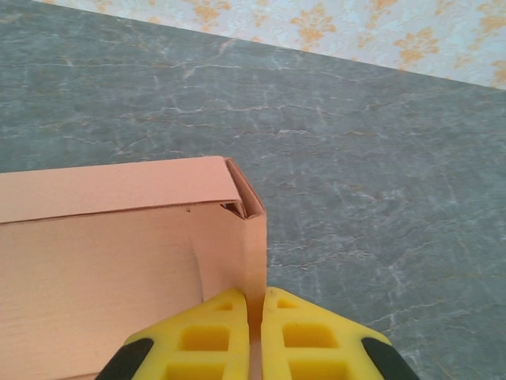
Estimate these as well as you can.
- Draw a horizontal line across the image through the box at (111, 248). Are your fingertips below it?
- yes
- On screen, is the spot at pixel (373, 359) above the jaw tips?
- no
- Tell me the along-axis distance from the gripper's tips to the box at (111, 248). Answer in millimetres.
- 27 mm
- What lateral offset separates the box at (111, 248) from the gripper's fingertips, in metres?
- 0.056 m to the left
